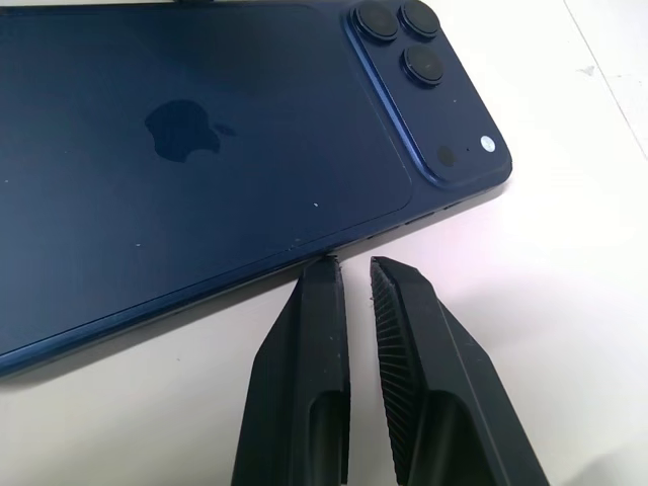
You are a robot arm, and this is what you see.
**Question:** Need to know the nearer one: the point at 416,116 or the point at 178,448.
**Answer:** The point at 178,448

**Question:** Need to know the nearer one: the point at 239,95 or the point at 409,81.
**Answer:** The point at 239,95

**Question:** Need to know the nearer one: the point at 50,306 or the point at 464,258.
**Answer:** The point at 50,306

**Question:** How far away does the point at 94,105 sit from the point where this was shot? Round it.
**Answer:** 9 centimeters

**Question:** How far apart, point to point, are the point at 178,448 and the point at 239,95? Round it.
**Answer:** 8 centimeters

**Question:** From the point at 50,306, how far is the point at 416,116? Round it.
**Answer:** 10 centimeters

